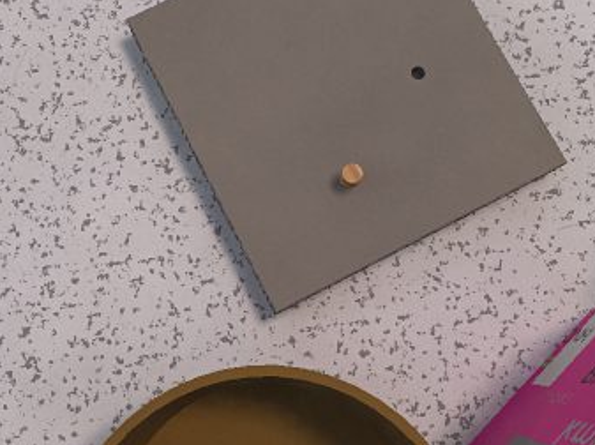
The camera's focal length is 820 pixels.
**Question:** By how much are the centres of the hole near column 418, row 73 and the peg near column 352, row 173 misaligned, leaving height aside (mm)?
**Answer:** 40mm

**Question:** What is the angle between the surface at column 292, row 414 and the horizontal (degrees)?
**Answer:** 0 degrees

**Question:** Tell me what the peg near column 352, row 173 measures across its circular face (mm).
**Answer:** 6mm

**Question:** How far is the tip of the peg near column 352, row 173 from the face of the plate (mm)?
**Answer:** 9mm

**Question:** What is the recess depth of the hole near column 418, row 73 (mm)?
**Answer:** 5mm

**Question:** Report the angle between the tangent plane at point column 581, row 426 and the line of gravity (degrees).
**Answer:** 0 degrees

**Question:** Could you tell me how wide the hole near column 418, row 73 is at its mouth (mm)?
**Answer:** 4mm

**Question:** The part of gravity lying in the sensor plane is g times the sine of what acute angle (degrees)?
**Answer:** 9 degrees

